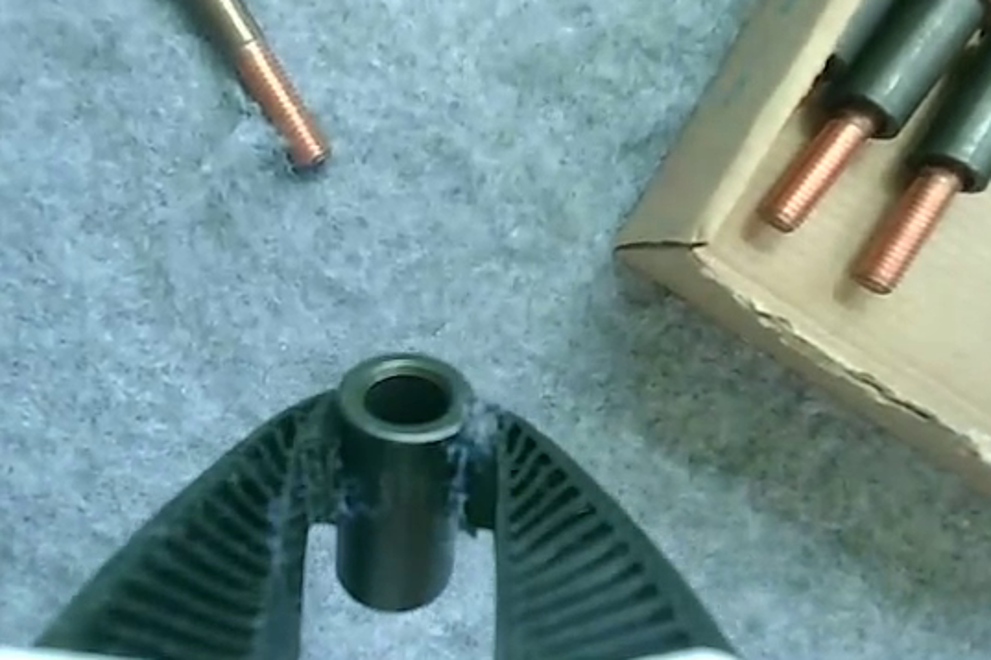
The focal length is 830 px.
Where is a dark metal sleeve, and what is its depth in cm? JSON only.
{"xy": [399, 402], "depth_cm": 12.7}
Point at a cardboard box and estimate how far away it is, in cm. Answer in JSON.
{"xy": [919, 356], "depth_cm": 20.3}
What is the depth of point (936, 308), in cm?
20.4
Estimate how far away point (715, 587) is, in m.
0.199
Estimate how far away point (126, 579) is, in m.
0.086
